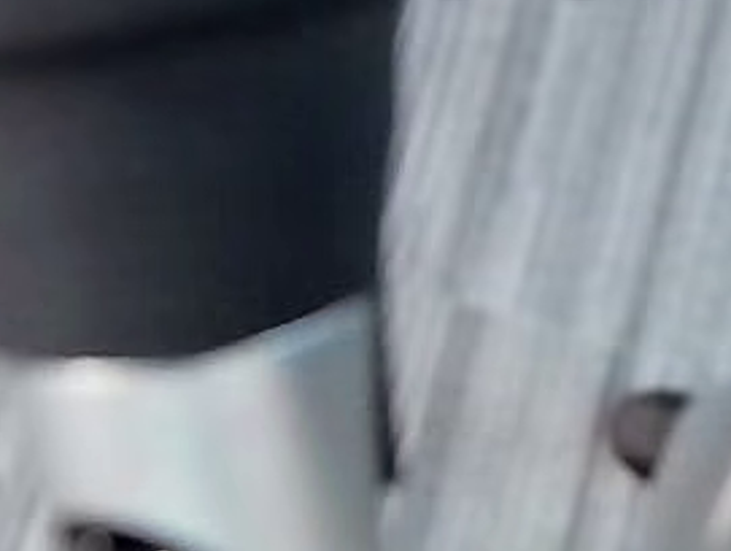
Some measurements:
(1) Next, the distance between the spot at (225, 414) and the spot at (163, 201).
a) 0.056 meters
b) 0.029 meters
Solution: b)
(2) Is it the spot at (211, 471) or the spot at (548, 484) that's farther from the camera?
a) the spot at (548, 484)
b) the spot at (211, 471)
Solution: a)
(3) From this vantage point, how far off is the spot at (225, 414)?
a) 0.101 meters
b) 0.062 meters
Solution: a)
